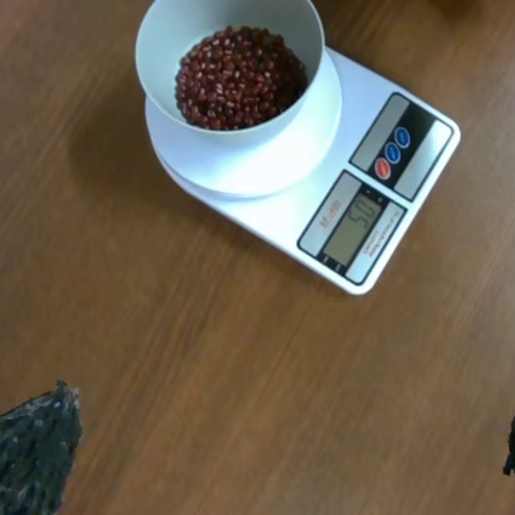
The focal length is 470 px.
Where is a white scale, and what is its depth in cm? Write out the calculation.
Pixel: (325, 188)
Endpoints: (241, 225), (343, 56)
Size in the image = √((343 − 241)² + (225 − 56)²) = 197 px
True size ≈ 15.2 cm
Distance from the camera = focal length × true size ÷ size in the image = 470 × 15.2 ÷ 197 = 36.3 cm
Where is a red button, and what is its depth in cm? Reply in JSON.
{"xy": [382, 169], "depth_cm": 34.3}
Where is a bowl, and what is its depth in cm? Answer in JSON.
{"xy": [182, 20], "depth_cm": 32.0}
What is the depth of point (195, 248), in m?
0.357
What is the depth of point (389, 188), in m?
0.342
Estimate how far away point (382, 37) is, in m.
0.385
